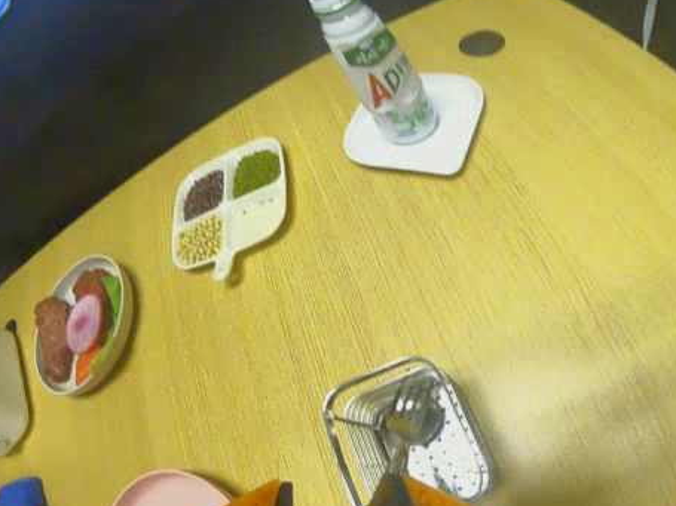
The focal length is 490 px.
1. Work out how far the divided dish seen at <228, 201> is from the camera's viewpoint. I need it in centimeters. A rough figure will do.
Roughly 55 centimeters.
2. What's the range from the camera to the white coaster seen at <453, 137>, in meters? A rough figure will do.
Roughly 0.46 meters.
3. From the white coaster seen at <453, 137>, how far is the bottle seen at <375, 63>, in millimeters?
Roughly 121 millimeters.
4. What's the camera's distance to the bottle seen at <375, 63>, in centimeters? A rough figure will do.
Roughly 39 centimeters.
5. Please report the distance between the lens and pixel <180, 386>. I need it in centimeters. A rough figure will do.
Roughly 46 centimeters.
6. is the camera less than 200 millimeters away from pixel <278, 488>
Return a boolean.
True
